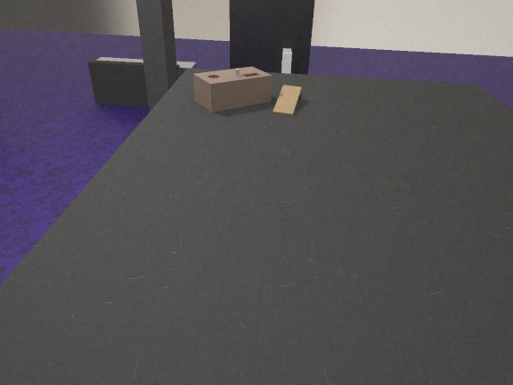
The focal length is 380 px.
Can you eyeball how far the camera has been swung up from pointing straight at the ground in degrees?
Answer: 57
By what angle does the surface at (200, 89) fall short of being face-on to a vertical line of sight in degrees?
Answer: 90
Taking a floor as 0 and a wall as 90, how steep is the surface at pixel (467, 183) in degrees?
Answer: 0
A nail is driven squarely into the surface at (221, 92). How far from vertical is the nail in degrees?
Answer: 90
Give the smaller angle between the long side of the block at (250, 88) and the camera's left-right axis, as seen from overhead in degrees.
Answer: 33
